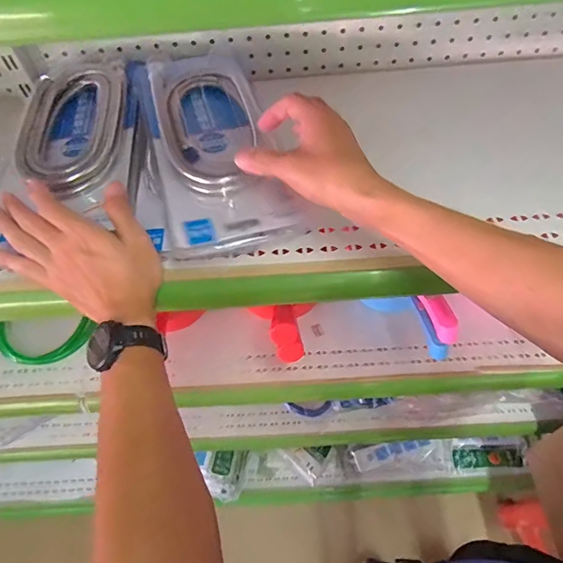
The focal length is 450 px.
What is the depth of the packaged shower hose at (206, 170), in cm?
49.3
